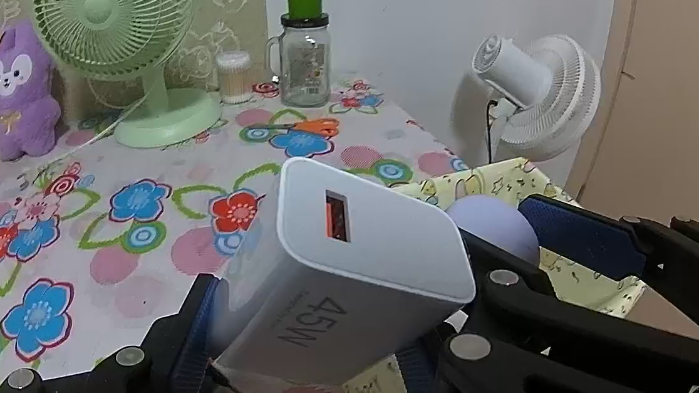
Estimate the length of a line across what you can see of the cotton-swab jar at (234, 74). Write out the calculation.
Physical span ≈ 8.6 cm
Opposite edges: (232, 51), (238, 103)
Span in pixels = √((238 − 232)² + (103 − 51)²) = 52 px
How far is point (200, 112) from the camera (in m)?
0.551
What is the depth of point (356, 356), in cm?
8.7
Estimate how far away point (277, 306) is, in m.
0.070
